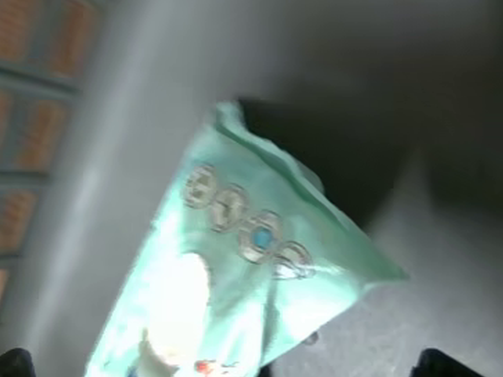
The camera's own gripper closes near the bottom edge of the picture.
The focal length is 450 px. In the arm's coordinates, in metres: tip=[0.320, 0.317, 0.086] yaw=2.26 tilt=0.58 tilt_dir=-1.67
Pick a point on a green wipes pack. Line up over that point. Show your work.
Green wipes pack: at (258, 264)
Going straight down, the gripper lands at: (253, 343)
Error right in the image ≈ 0.000 m
Error up in the image ≈ 0.020 m
Image right, in the arm's axes = (cos(yaw), sin(yaw)) = (cos(2.26), sin(2.26)) = (-0.636, 0.772)
Image up, in the arm's axes = (-sin(yaw), cos(yaw)) = (-0.772, -0.636)
Move = error right × image right + error up × image up = 0.000 × (-0.636, 0.772) + 0.020 × (-0.772, -0.636) = (-0.015, -0.013) m
Goal = tip + move = (0.320, 0.317) + (-0.015, -0.013) = (0.305, 0.304) m
Length of the move = √((-0.015)² + (-0.013)²) = 0.01985 m
Lined up to begin with (within 0.02 m)? 0.01985 < 0.02, so yes
